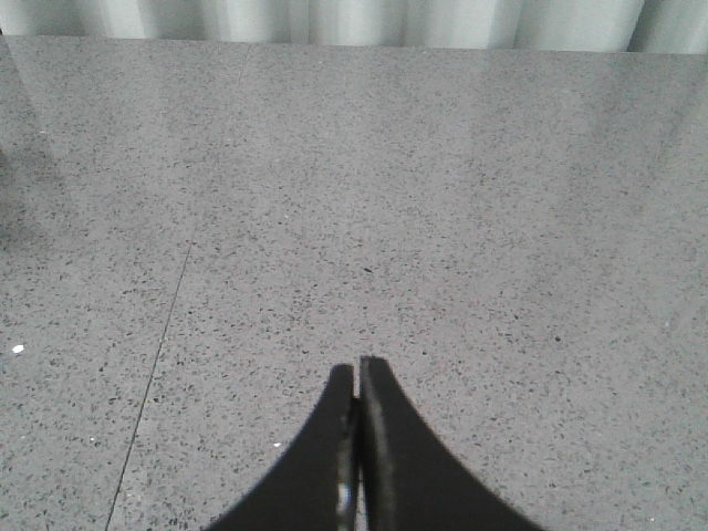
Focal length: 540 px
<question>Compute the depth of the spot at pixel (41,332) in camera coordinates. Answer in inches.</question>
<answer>The estimated depth of the spot at pixel (41,332) from the camera is 12.7 in.</answer>
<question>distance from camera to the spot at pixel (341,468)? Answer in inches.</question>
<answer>The camera sees the spot at pixel (341,468) at a depth of 3.0 in.</answer>
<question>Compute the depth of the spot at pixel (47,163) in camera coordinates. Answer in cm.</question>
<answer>From the viewpoint of this photo, the spot at pixel (47,163) is 44.6 cm away.</answer>
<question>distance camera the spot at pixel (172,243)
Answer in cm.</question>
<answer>From where the picture was taken, the spot at pixel (172,243) is about 38.1 cm away.</answer>
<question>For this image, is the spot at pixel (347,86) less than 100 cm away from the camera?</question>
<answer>Yes</answer>
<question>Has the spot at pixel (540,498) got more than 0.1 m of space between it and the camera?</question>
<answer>Yes</answer>
